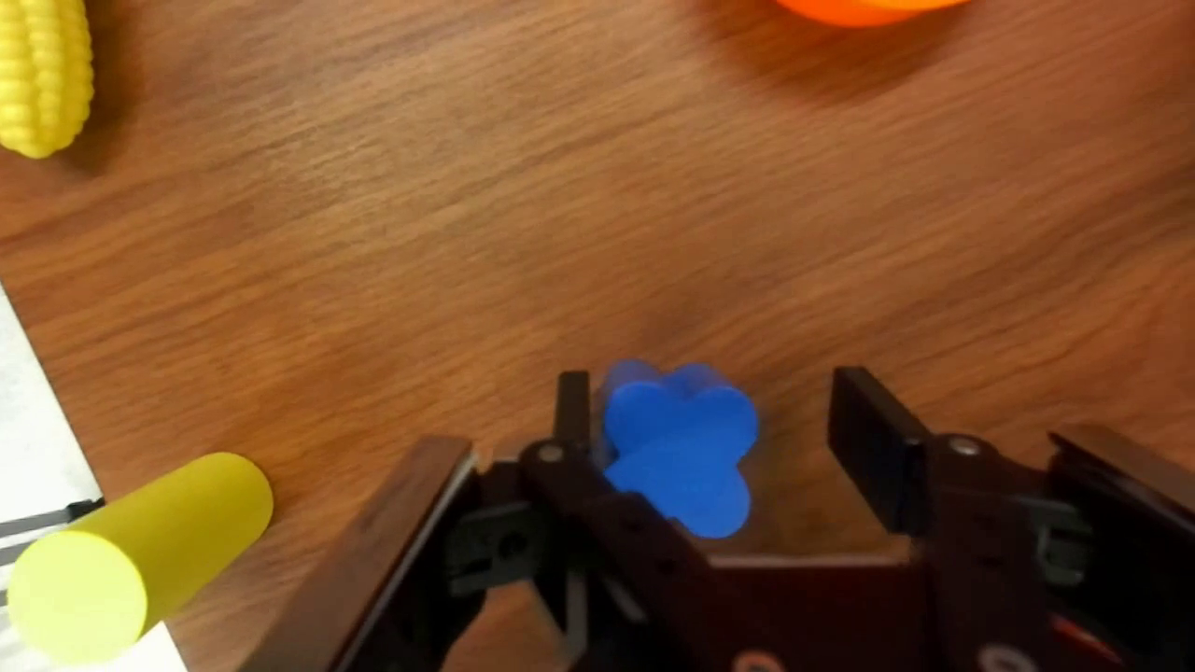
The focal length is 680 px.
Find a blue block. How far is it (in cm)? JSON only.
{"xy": [678, 416], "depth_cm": 15.4}
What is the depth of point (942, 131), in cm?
18.5
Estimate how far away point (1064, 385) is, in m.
0.19
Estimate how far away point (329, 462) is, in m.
0.20
